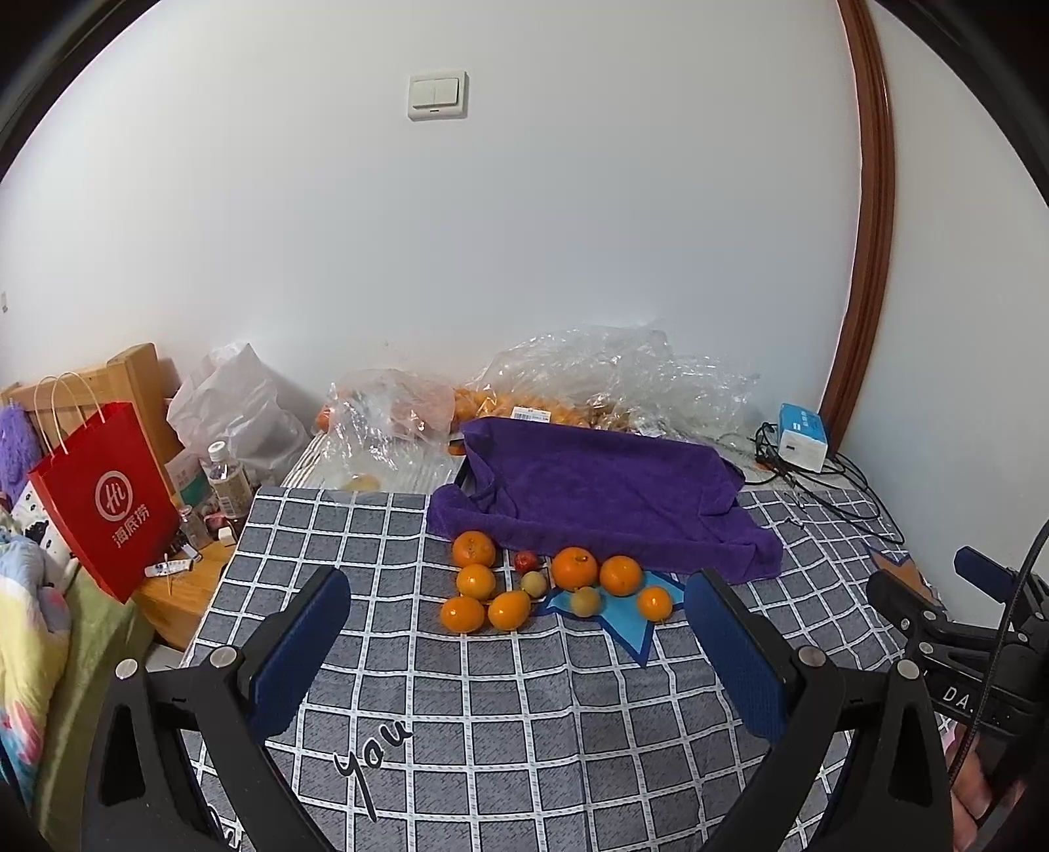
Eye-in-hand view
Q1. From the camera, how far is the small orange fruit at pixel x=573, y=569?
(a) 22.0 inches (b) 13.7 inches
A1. b

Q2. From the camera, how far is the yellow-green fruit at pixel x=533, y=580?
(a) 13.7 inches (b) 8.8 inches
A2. a

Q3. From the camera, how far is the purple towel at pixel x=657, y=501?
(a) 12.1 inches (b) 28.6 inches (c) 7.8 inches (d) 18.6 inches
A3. d

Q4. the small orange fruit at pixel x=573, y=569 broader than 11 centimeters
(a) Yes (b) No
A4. b

